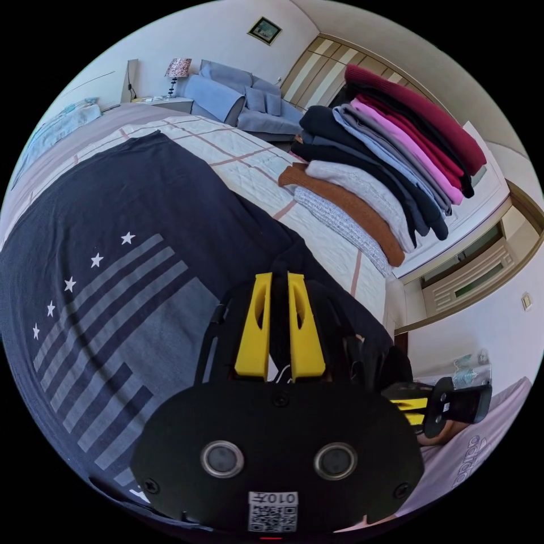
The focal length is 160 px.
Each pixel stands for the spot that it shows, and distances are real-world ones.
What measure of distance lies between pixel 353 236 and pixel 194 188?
335 millimetres

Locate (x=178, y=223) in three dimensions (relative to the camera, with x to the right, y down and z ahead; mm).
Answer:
(-130, -73, 186)

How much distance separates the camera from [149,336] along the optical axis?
0.119 meters

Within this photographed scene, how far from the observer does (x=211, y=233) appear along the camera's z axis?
19.8 cm

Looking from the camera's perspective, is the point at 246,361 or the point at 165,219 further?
the point at 165,219

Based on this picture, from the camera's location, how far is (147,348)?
0.113 meters

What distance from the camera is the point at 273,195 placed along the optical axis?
311 mm

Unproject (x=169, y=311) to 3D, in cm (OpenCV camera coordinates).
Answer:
(-10.7, 3.5, 13.8)

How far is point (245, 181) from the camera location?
0.297m

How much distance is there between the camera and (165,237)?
17.0 cm

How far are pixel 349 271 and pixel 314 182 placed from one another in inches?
7.70

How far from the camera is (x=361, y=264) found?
0.325 meters

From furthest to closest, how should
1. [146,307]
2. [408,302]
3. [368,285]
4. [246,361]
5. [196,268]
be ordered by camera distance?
[408,302] > [368,285] > [196,268] > [146,307] > [246,361]

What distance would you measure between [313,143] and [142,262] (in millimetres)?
341

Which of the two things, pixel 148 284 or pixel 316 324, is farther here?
pixel 148 284

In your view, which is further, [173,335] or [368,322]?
[368,322]

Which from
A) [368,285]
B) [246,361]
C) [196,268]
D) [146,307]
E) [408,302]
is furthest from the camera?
[408,302]

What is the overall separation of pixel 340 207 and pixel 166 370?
386 millimetres

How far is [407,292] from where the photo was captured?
6.324 feet

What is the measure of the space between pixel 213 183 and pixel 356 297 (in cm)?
32.8

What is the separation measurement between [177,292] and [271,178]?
0.334 metres

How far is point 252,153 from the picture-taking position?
1.250 ft

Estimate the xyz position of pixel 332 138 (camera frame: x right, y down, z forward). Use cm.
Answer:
(10.2, -24.5, 20.6)
